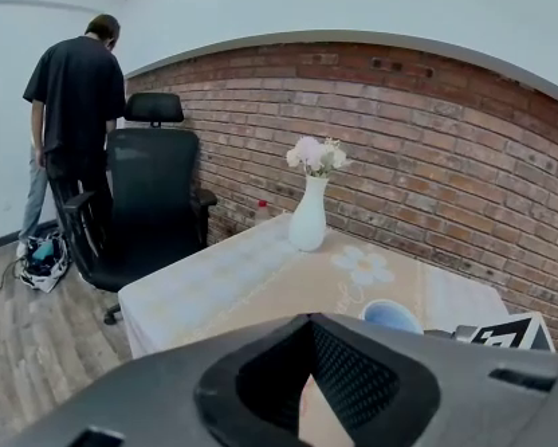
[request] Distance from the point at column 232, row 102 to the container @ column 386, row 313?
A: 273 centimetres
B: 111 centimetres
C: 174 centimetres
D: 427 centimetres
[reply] B
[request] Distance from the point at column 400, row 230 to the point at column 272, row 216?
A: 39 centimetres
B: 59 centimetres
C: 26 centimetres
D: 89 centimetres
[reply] B
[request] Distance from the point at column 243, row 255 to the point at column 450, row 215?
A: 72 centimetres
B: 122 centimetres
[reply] A
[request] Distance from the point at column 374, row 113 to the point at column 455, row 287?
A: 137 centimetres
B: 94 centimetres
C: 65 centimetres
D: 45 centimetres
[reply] C
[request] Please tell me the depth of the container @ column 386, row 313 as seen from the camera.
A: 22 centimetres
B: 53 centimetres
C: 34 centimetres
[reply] A
